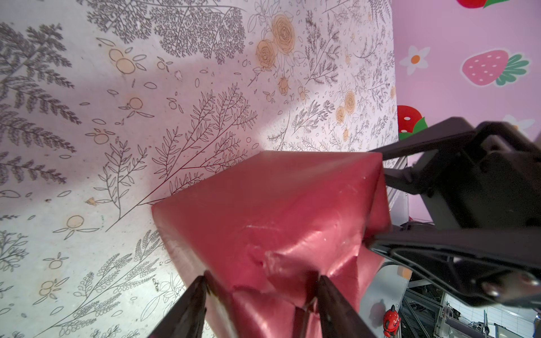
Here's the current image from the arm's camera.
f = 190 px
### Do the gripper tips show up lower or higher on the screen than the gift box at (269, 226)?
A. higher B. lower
B

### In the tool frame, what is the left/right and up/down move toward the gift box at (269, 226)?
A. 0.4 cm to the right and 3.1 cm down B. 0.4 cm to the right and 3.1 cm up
B

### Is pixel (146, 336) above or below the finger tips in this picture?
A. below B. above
A

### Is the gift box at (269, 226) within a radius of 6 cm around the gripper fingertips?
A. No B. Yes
B

